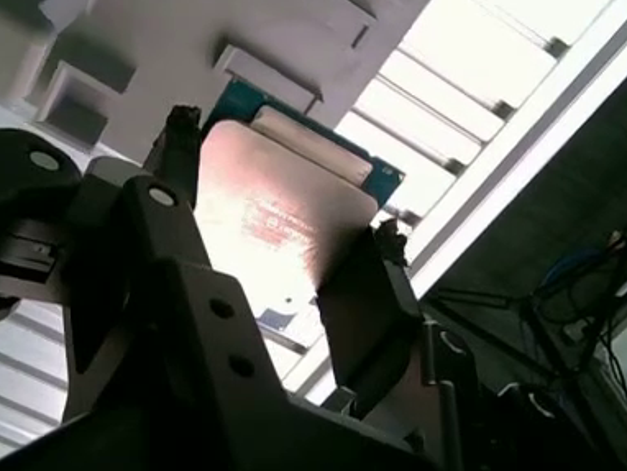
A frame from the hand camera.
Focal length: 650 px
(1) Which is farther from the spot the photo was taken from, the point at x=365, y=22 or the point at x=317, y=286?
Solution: point at x=365, y=22
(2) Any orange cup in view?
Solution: no
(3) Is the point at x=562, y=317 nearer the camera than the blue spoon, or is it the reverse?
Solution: not in the image
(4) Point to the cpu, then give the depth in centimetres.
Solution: x=283, y=197, 14.6 centimeters
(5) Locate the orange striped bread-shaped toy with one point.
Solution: no orange striped bread-shaped toy visible
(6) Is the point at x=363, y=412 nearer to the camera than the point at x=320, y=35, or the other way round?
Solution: point at x=363, y=412
